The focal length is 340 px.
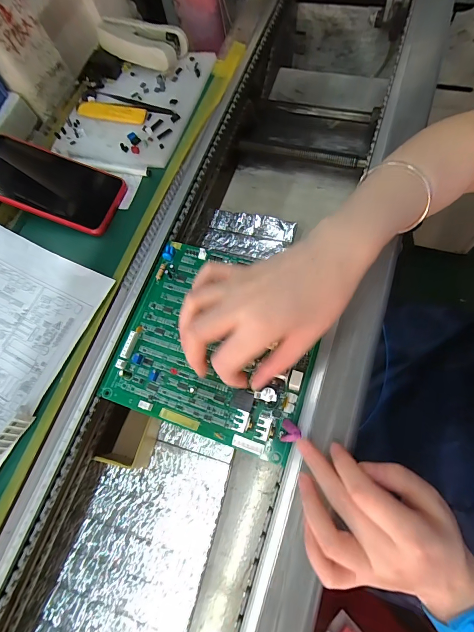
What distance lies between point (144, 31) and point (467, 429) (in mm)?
581

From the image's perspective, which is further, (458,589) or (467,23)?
(467,23)

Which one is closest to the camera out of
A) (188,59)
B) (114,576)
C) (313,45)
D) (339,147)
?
(114,576)

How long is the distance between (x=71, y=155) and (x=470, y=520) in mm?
587

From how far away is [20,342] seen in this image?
33.5cm

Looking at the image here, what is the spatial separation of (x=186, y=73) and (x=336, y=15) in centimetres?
34.5

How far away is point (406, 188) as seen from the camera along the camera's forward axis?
0.255 metres

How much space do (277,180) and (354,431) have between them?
38.1 centimetres

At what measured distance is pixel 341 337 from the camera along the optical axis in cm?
30.2

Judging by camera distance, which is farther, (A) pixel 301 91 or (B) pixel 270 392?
(A) pixel 301 91

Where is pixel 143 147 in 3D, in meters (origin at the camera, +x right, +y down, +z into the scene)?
(-0.112, -0.201, 0.400)

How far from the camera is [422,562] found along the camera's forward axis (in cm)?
20.1

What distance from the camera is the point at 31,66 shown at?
16.14 inches

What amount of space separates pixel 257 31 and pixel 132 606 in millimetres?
704

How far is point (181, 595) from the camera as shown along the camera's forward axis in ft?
1.106

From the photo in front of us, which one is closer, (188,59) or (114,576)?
(114,576)

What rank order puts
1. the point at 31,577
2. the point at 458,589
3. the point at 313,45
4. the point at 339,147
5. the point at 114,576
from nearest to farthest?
the point at 458,589 → the point at 31,577 → the point at 114,576 → the point at 339,147 → the point at 313,45

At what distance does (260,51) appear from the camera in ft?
1.545

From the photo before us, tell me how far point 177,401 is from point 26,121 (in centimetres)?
41.7

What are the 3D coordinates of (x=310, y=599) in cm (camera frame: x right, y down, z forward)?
(5.3, 20.2, 24.0)

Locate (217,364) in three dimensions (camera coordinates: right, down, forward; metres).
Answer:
(-0.013, 0.033, 0.229)

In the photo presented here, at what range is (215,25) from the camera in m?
0.507

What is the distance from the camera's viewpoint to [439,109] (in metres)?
0.646
